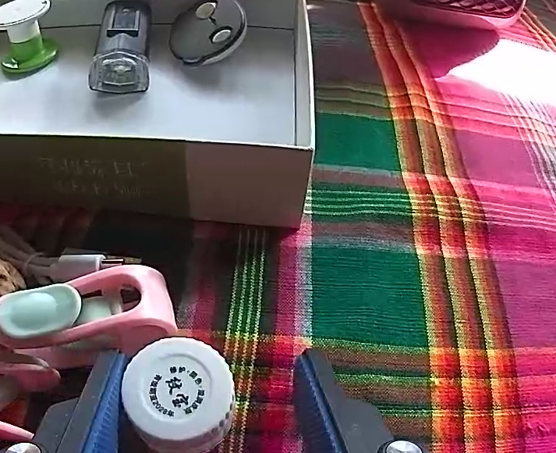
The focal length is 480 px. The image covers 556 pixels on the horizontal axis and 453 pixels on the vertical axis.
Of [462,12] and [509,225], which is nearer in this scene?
[509,225]

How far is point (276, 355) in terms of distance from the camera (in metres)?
0.131

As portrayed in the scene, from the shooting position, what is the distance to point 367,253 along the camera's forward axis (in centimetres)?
15.7

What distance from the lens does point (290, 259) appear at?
0.506 ft

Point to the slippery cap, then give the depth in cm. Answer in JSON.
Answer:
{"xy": [178, 395], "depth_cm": 10.2}

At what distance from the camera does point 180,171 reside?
0.469 feet

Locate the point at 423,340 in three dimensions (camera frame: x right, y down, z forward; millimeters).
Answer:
(45, 34, 138)

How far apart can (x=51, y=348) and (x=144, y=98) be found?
129mm

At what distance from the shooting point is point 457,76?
24.4cm

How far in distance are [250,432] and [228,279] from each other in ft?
0.160

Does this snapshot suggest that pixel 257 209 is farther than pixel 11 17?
No

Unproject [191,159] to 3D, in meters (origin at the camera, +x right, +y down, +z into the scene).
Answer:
(-0.025, -0.020, 0.139)

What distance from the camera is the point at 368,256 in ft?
0.515

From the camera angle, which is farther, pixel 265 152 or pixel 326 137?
pixel 326 137

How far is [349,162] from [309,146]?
0.054 m

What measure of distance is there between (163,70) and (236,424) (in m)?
0.168

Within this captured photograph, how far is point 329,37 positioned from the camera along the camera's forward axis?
0.258 metres

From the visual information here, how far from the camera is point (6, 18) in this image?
194mm
